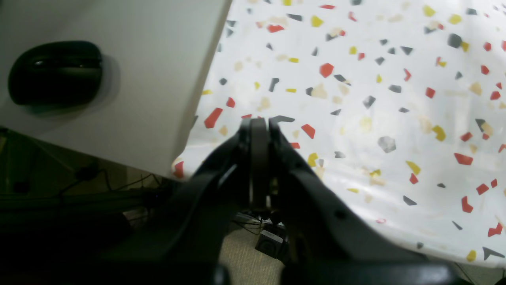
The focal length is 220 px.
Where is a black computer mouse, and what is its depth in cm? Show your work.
Pixel: (55, 73)
Opposite edges: (53, 42), (58, 110)
Span in pixels = sqrt((58 - 53)^2 + (110 - 42)^2) = 68 px
Actual span ≈ 6.9 cm
Depth = focal length * actual span / span in pixels = 220 * 6.9 / 68 = 22.3 cm
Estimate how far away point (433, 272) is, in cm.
3.8
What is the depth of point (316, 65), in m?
0.201
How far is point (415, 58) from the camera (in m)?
0.191
